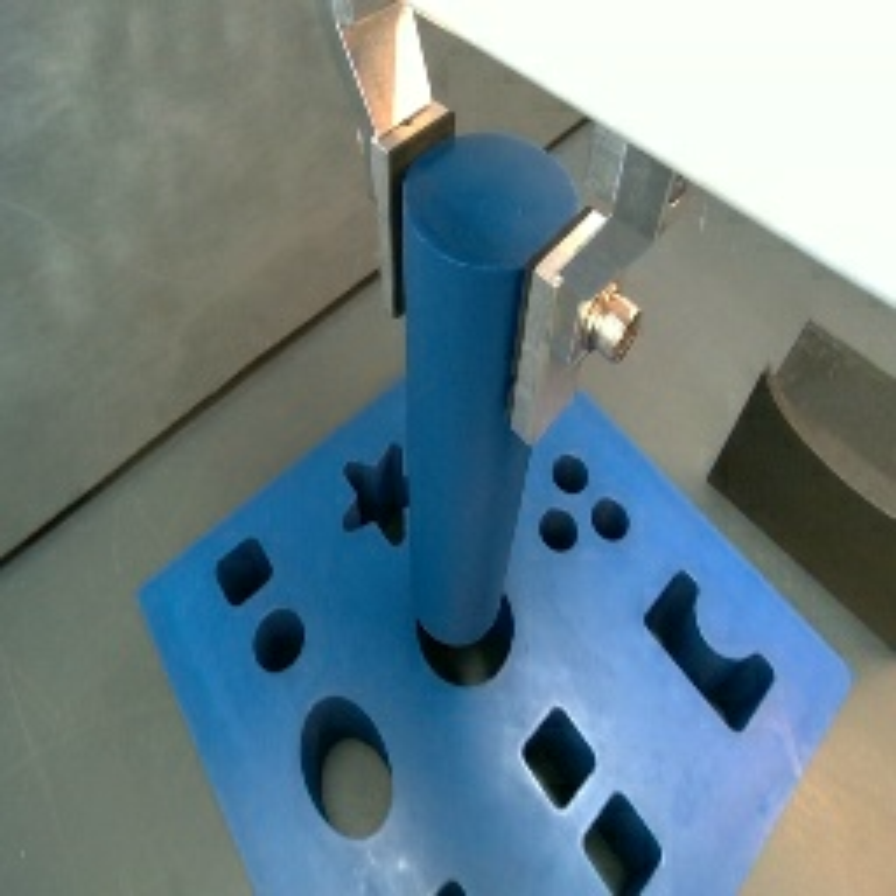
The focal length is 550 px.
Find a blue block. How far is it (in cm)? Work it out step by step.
Position in the image: (656, 708)
Edges: (155, 642), (820, 642)
Apparent size = 820 − 155 = 665 px
Physical size ≈ 28.9 cm
Depth = focal length × physical size / apparent size = 550 × 28.9 / 665 = 23.9 cm
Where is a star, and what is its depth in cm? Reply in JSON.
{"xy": [379, 491], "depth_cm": 29.5}
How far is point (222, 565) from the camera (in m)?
0.26
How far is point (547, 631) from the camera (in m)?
0.24
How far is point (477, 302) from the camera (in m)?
0.12
